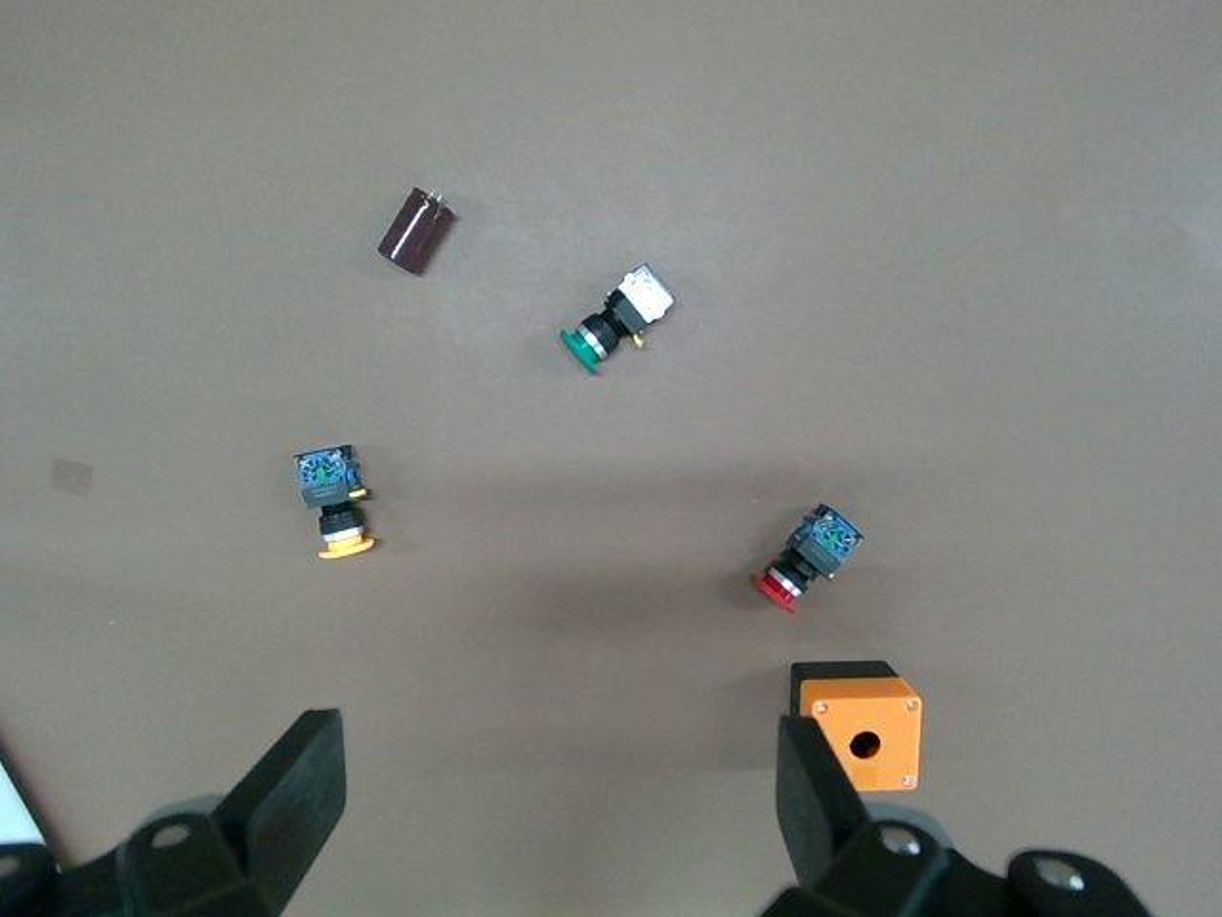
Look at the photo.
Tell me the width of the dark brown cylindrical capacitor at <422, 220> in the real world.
31mm.

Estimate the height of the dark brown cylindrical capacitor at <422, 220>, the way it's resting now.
25mm.

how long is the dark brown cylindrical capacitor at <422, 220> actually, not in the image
53mm.

